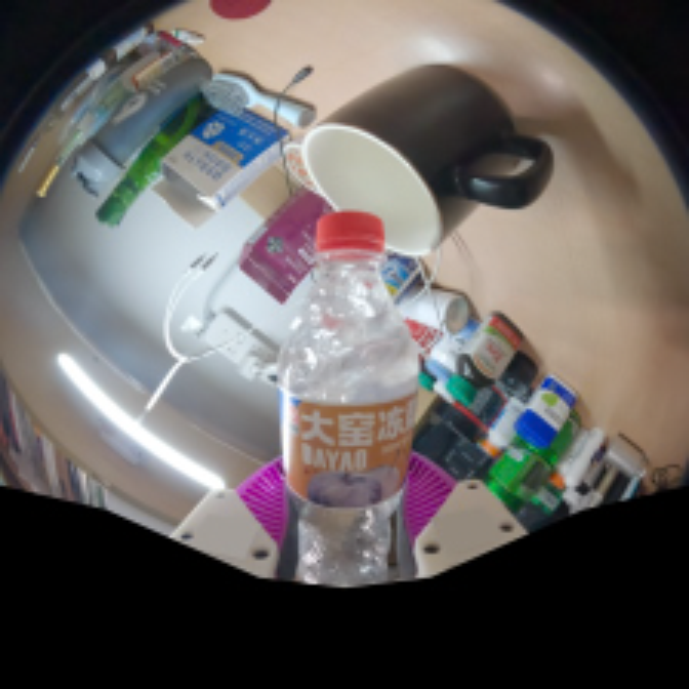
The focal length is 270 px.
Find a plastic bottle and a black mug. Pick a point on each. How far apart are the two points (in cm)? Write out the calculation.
Plastic bottle: pixel (349, 364), depth ≈ 8.2 cm
Black mug: pixel (407, 152), depth ≈ 8.4 cm
Gap across the image ≈ 8.5 cm
Depth gap = 8.4 - 8.2 = 0.2 cm
Total distance = √(gap across the image² + depth gap²) = √(8.5² + 0.2²) = 8.5 cm
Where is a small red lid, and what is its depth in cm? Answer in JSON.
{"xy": [358, 232], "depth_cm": 8.9}
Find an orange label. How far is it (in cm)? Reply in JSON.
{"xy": [333, 456], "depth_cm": 8.4}
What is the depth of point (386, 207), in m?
0.124
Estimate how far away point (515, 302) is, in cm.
25.0
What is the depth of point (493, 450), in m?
0.382
